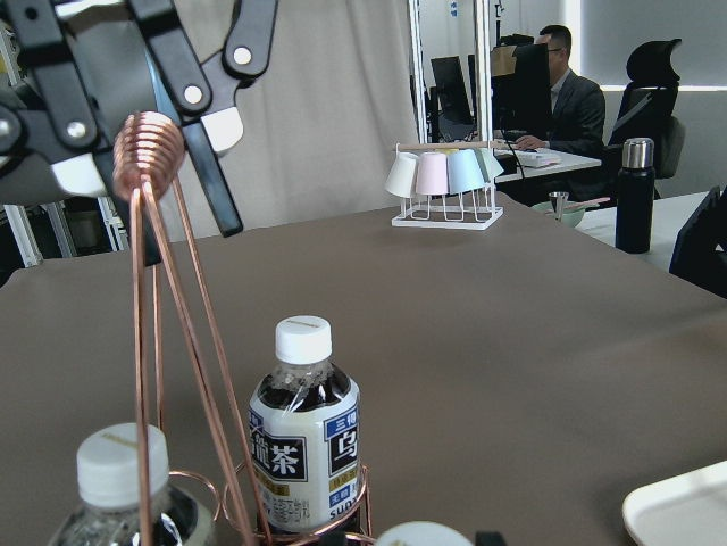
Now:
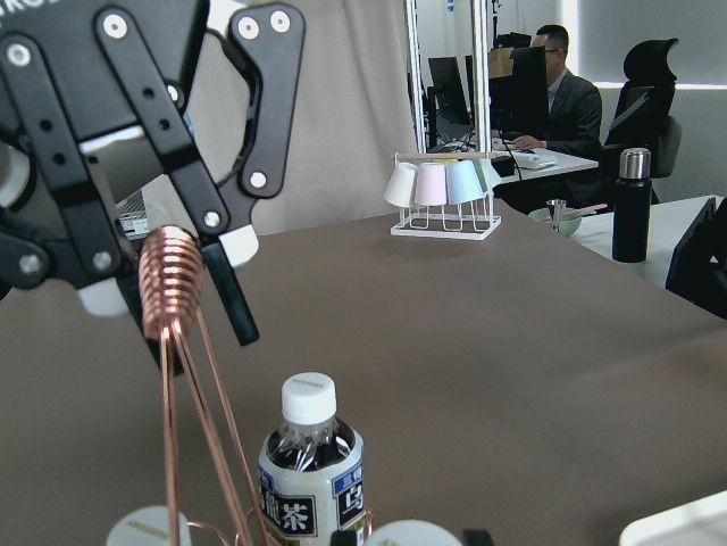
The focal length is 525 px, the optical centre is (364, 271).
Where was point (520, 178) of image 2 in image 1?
[523, 175]
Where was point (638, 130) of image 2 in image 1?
[642, 130]
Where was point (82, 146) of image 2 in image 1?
[58, 8]
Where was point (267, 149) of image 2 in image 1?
[252, 23]
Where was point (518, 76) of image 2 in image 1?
[520, 74]
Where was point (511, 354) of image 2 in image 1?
[512, 334]
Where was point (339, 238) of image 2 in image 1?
[339, 229]
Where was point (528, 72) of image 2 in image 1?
[531, 70]
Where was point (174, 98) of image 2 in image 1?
out of view
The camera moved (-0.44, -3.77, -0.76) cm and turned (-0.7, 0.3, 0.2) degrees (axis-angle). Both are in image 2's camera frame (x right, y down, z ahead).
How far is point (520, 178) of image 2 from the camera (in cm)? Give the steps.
Match in image 1: (523, 175)
Lens distortion: small
With the camera's turn undone = (523, 175) rotated by (0.7, -0.3, -0.2) degrees = (520, 168)
Disparity in y = 168 - 178 = -10 px
Pixels from centre = 168 - 271 = -103 px
Depth = (focal length × move down - pixels from centre × move ahead) / disparity = (525 × (-3.77) - (-103) × (-0.76)) / (-10) = (-1979.25 - 78.28) / (-10) = -2057.53 / (-10) = 205.8 cm
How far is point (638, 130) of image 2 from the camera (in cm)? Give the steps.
Match in image 1: (642, 130)
Lens distortion: small
With the camera's turn undone = (642, 130) rotated by (0.7, -0.3, -0.2) degrees = (639, 123)
Disparity in y = 123 - 130 = -7 px, too small to triangulate
Estimated depth ≈ 271.9 cm
